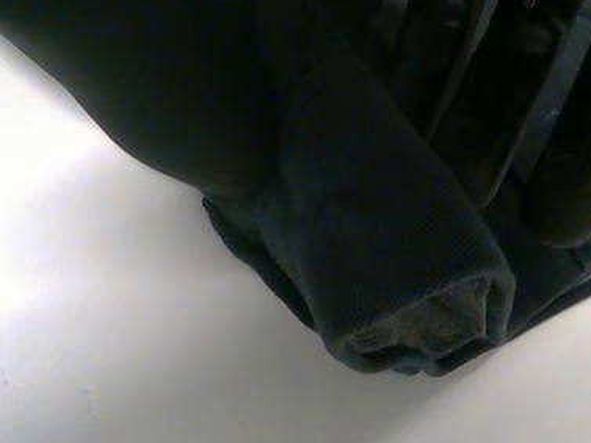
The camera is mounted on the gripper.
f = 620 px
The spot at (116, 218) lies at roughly 140 millimeters from the camera.
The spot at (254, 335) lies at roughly 130 millimeters from the camera.
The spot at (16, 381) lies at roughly 121 millimeters from the camera.
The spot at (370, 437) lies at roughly 124 millimeters from the camera.
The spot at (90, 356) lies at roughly 124 millimeters from the camera.
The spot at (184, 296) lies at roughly 132 millimeters from the camera.
